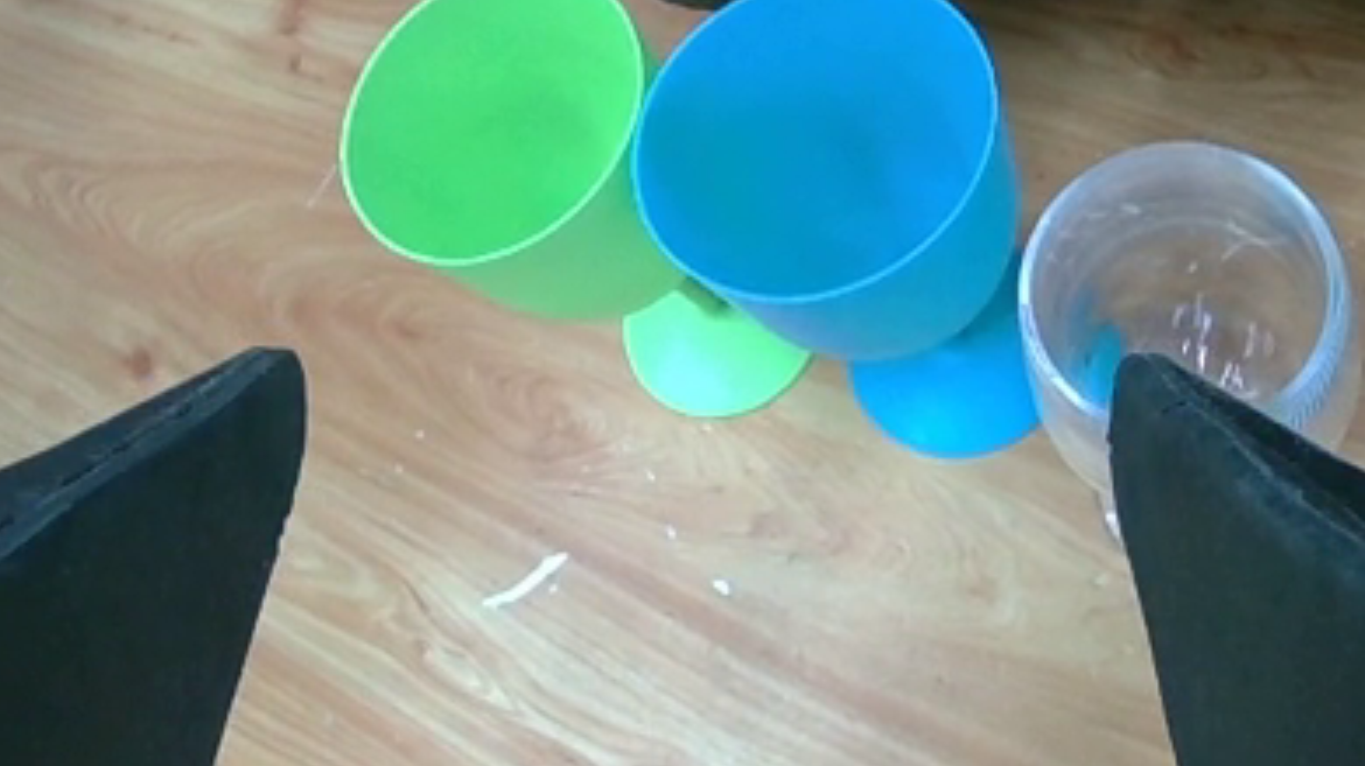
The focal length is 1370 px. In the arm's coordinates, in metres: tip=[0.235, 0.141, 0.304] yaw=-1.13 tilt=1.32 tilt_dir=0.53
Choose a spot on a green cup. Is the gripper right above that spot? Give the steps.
Green cup: pixel (502, 99)
Spot straight below the gripper: (1053, 676)
Offset right in the picture ≈ -0.123 m
Offset up in the picture ≈ 0.143 m
Picture right, in the arm's axes = (cos(yaw), sin(yaw)) = (cos(-1.13), sin(-1.13)) = (0.427, -0.904)
Picture up, in the arm's axes = (-sin(yaw), cos(yaw)) = (0.904, 0.427)
Move = offset right * picture right + offset up * picture up = -0.123 * (0.427, -0.904) + 0.143 * (0.904, 0.427) = (0.077, 0.172) m
Target = tip + move = (0.235, 0.141) + (0.077, 0.172) = (0.312, 0.313) m
Distance to move = sqrt(0.077^2 + 0.172^2) = 0.188 m
Lined up (within 0.02 m)? 0.188 >= 0.02, so no
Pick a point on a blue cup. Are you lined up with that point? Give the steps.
Blue cup: pixel (820, 166)
Spot straight below the gripper: (1053, 676)
Offset right in the picture ≈ -0.038 m
Offset up in the picture ≈ 0.121 m
Picture right, in the arm's axes = (cos(yaw), sin(yaw)) = (cos(-1.13), sin(-1.13)) = (0.427, -0.904)
Picture up, in the arm's axes = (-sin(yaw), cos(yaw)) = (0.904, 0.427)
Move = offset right * picture right + offset up * picture up = -0.038 * (0.427, -0.904) + 0.121 * (0.904, 0.427) = (0.093, 0.086) m
Target = tip + move = (0.235, 0.141) + (0.093, 0.086) = (0.328, 0.227) m
Distance to move = sqrt(0.093^2 + 0.086^2) = 0.127 m
Lined up (within 0.02 m)? 0.127 >= 0.02, so no
